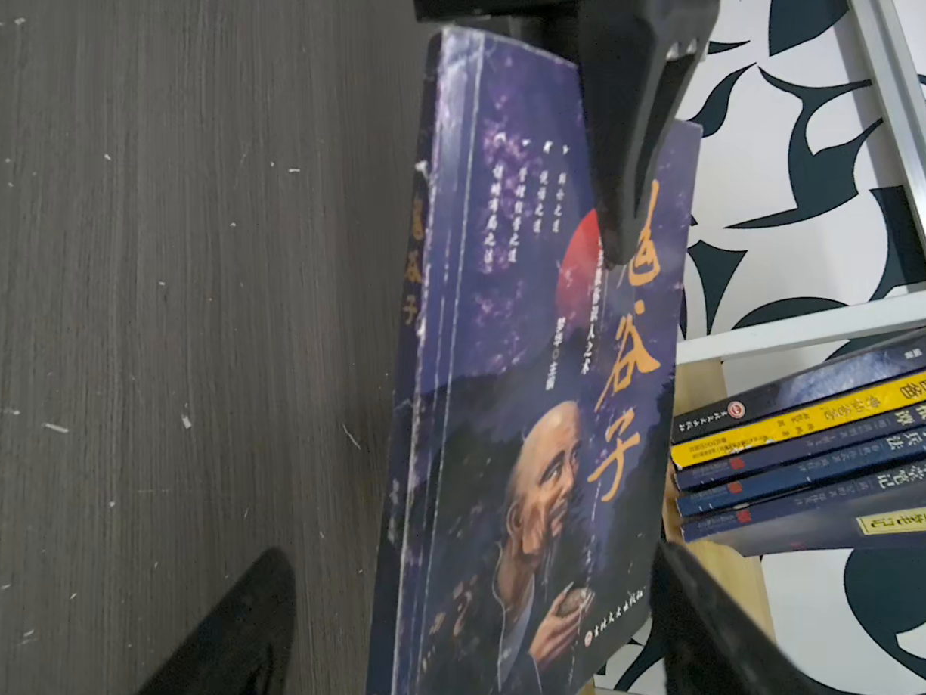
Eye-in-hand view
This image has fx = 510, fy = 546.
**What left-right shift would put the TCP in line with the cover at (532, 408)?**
Right by 1.2 centimeters.

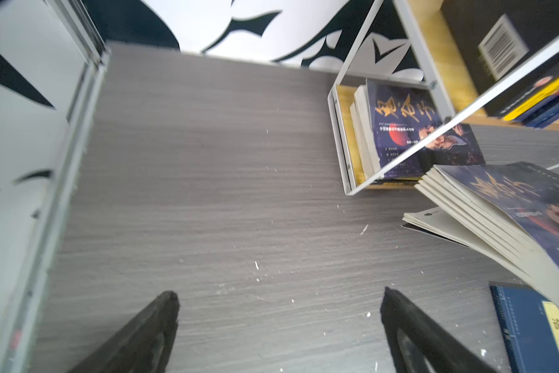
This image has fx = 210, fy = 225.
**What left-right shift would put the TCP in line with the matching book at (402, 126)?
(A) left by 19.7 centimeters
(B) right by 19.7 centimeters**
B

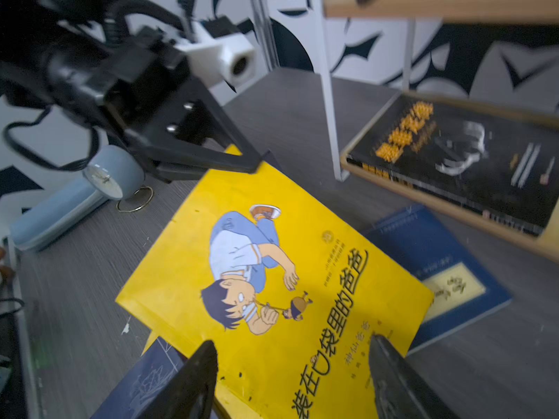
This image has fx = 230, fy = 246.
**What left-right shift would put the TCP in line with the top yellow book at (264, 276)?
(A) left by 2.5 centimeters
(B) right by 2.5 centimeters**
A

